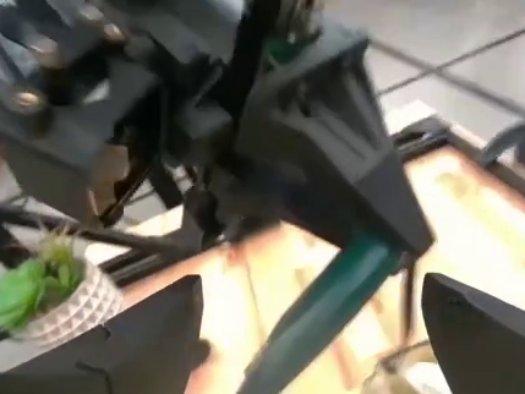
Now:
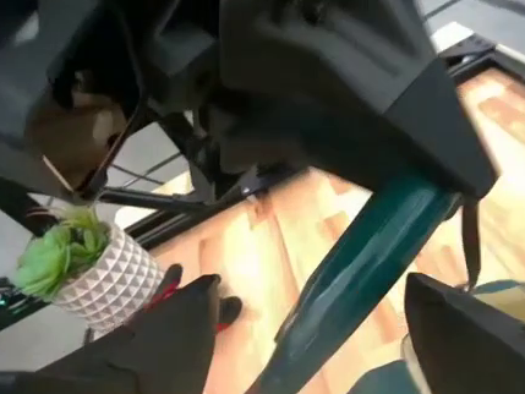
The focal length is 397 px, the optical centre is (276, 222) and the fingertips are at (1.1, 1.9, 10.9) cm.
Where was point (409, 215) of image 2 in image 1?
[367, 267]
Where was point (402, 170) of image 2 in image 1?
[363, 232]
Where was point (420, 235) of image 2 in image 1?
[374, 282]
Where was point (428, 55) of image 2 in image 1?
[387, 149]
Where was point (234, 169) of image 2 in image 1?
[225, 220]
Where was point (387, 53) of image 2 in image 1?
[358, 143]
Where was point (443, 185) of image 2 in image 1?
[394, 245]
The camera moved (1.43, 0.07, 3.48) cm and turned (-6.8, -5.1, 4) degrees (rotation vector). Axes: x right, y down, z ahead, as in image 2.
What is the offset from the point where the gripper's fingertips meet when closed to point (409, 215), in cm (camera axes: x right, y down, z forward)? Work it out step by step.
In image 1: (367, 267)
Lens distortion: small
Without the rotation = (367, 267) rotated by (6.8, 5.1, -4) degrees = (406, 212)
Disparity in x = 406 - 409 = -3 px, too small to triangulate
Depth ~ 10.9 cm
Right of the camera = (x - centre x) * depth / focal length = (409 - 276) * 10.9 / 397 = 3.7 cm
Down from the camera = (y - centre y) * depth / focal length = (215 - 222) * 10.9 / 397 = -0.2 cm
From the fingertips = (right, down, depth) - fingertips = (3.7, -0.2, 10.9) - (1.1, 1.9, 10.9) = (2.6, -2.1, 0.0) cm
If I closed now, would that point be between the fingertips? no
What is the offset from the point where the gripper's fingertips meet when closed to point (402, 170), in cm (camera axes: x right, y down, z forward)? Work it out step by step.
In image 1: (363, 232)
Lens distortion: small
Without the rotation = (363, 232) rotated by (6.8, 5.1, -4) degrees = (400, 177)
Disparity in y = 177 - 170 = 7 px, too small to triangulate
Depth ~ 11.3 cm
Right of the camera = (x - centre x) * depth / focal length = (402 - 276) * 11.3 / 397 = 3.6 cm
Down from the camera = (y - centre y) * depth / focal length = (170 - 222) * 11.3 / 397 = -1.5 cm
From the fingertips = (right, down, depth) - fingertips = (3.6, -1.5, 11.3) - (1.1, 1.9, 10.9) = (2.5, -3.4, 0.4) cm
If I closed now, would that point be between the fingertips? no
